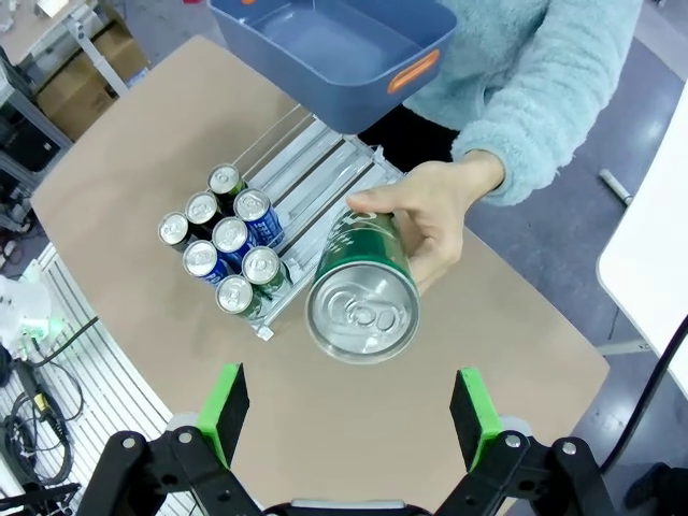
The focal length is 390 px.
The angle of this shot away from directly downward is 15°.
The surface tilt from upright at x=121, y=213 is 90°.
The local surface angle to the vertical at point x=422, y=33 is 10°.
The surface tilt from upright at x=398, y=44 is 80°.
